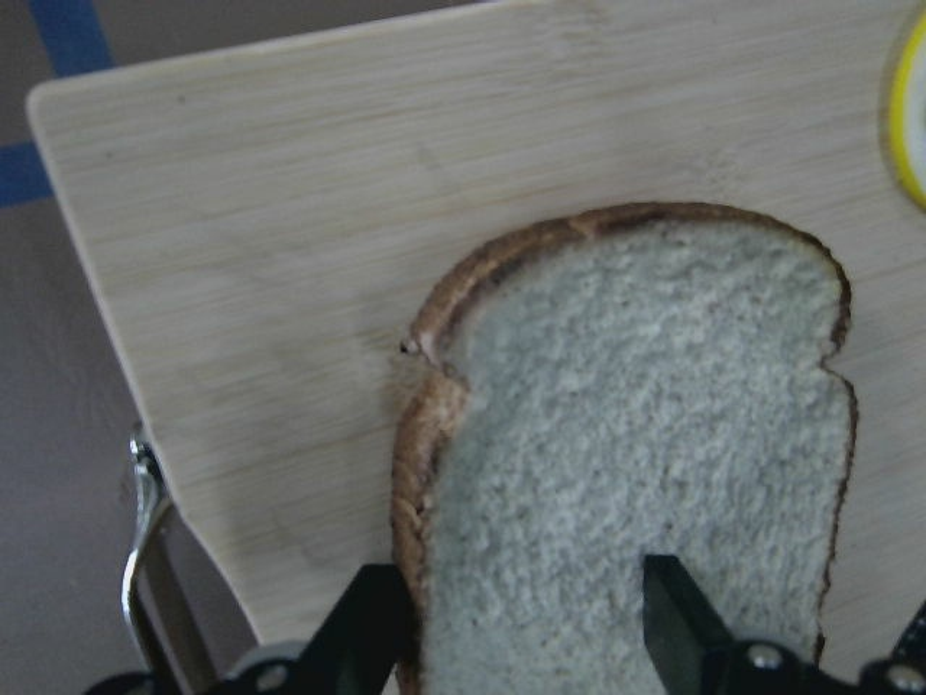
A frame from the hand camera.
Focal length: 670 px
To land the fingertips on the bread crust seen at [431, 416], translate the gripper 2 cm to the left, 5 cm up and 3 cm back.
